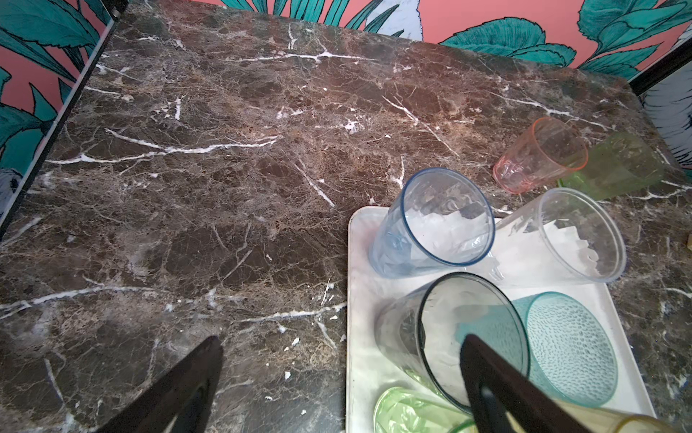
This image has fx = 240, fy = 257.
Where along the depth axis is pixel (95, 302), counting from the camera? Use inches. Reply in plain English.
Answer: In this image, the depth of pixel (95, 302) is roughly 10.2 inches.
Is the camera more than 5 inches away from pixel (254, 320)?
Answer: Yes.
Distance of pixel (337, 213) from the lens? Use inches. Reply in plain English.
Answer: In camera coordinates, pixel (337, 213) has a depth of 13.5 inches.
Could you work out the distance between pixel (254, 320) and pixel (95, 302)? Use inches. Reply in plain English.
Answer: The straight-line distance between pixel (254, 320) and pixel (95, 302) is 6.5 inches.
